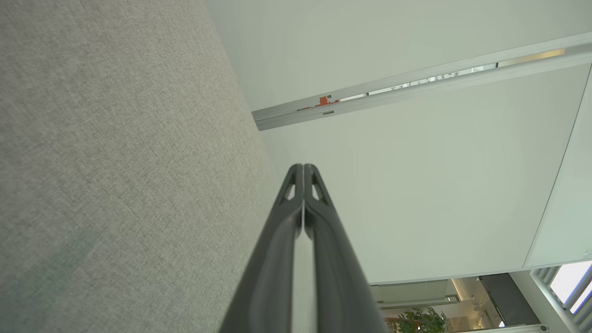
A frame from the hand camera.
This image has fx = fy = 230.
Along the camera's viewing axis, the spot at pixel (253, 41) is 63.9 cm out.
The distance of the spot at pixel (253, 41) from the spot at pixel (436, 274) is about 125.7 cm.
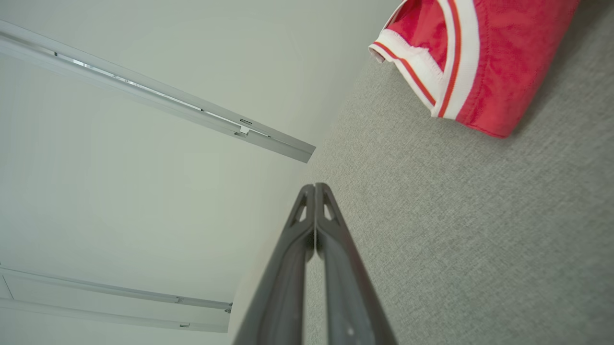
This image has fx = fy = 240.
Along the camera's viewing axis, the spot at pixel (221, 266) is 111.7 cm out.
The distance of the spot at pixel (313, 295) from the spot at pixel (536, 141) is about 25.1 cm.
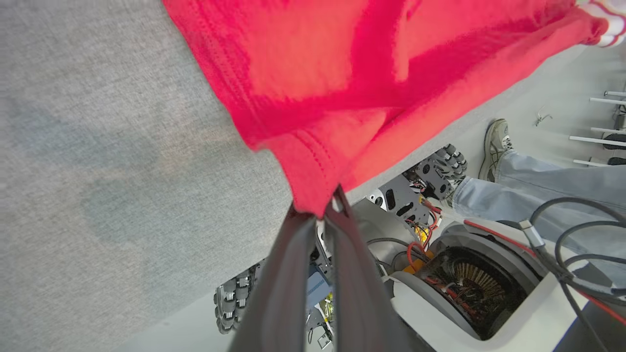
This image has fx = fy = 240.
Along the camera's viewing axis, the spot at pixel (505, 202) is 79.8 cm out.
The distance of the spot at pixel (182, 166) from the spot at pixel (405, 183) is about 61.7 cm.
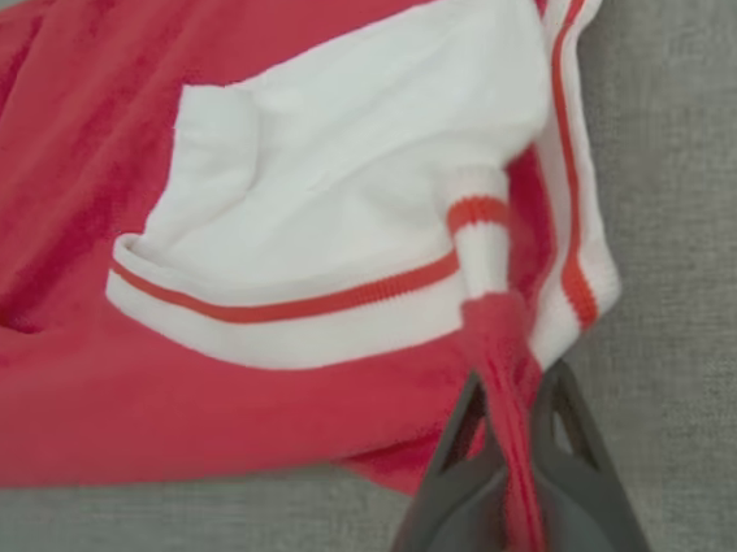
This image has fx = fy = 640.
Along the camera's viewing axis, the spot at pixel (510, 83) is 14.8 cm out.
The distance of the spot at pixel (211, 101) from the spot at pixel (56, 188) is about 10.4 cm.
